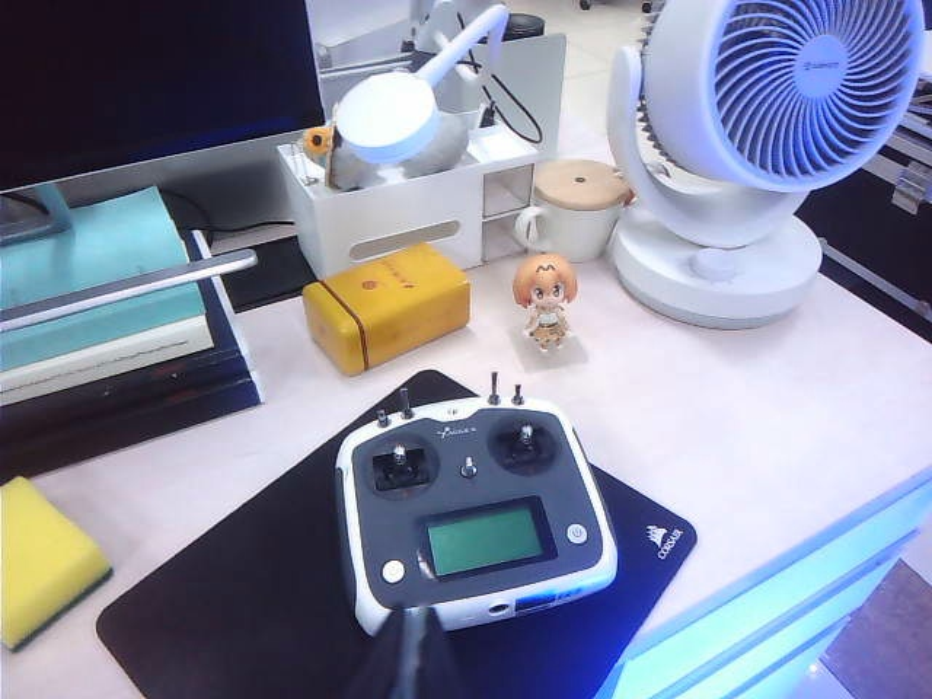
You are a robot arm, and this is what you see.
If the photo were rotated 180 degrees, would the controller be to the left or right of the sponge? left
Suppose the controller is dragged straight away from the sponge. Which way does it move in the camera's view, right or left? right
